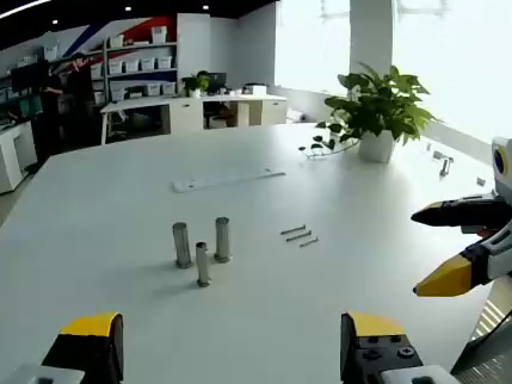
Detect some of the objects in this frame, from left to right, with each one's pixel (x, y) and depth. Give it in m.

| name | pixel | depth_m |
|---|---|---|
| white storage bin | [159, 33] | 4.518 |
| white storage bin | [164, 62] | 4.867 |
| white office desk | [179, 115] | 2.890 |
| metal cylinder | [203, 279] | 0.337 |
| metal cylinder | [222, 247] | 0.374 |
| potted green plant | [377, 111] | 0.691 |

